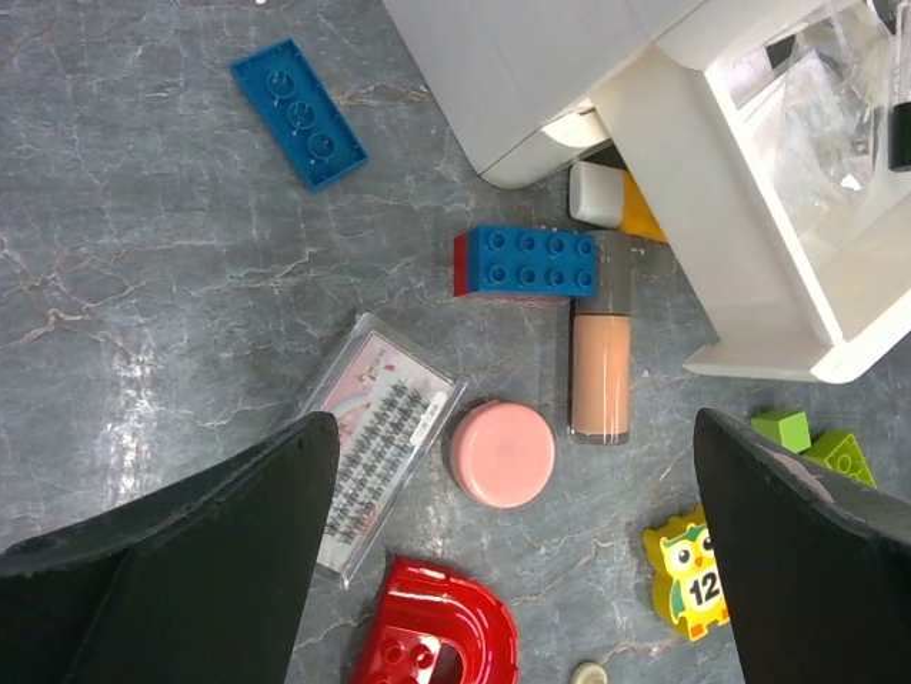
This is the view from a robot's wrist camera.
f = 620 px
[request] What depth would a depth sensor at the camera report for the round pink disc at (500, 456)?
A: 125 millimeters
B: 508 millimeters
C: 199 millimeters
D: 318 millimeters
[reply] D
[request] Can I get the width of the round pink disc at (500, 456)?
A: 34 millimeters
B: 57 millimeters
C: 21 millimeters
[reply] B
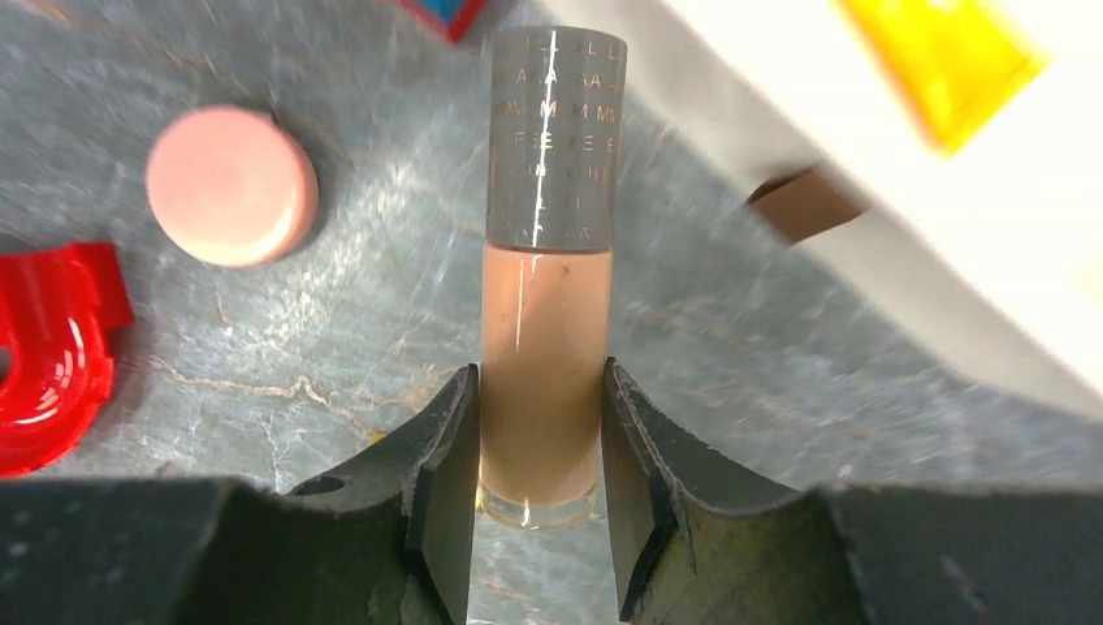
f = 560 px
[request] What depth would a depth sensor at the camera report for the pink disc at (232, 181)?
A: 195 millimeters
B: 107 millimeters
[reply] A
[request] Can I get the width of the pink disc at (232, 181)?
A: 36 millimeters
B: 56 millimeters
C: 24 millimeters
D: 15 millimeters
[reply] B
